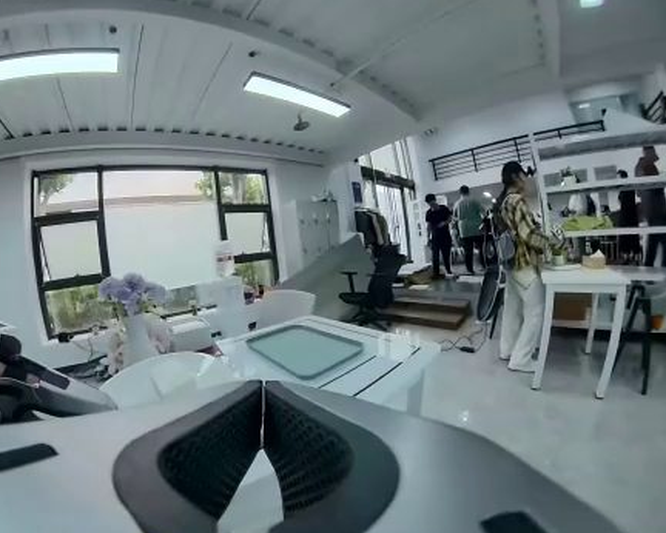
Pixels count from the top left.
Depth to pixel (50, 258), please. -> Approximately 1.51 m.
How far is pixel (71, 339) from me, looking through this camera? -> Approximately 1.54 m.
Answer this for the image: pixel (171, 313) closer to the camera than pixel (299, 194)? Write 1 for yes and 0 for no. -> 1
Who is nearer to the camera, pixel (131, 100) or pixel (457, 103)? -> Pixel (131, 100).
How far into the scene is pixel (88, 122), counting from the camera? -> Approximately 1.44 m.
